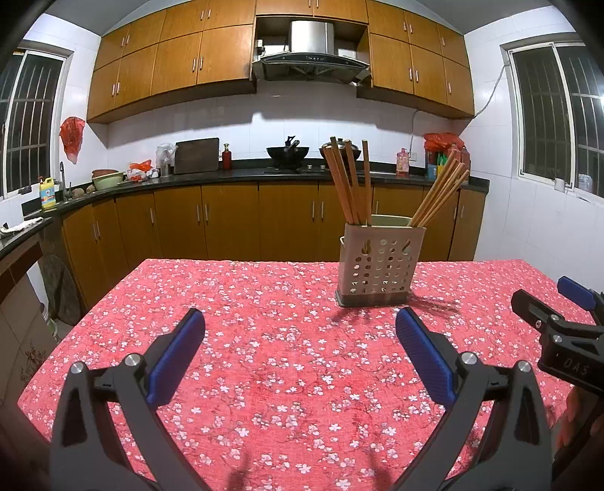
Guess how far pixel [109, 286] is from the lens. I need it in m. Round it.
Maybe 1.2 metres.

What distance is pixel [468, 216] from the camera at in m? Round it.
Roughly 1.6 metres from the viewpoint.

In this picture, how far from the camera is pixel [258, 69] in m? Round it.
I'd estimate 1.4 metres.

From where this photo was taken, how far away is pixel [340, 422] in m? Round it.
It's 0.2 metres away.

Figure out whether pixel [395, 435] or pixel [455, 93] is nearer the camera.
Pixel [395, 435] is the nearer one.

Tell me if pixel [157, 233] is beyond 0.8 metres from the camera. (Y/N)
Y.

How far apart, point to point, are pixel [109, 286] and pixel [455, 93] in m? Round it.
It comes to 3.3 metres.

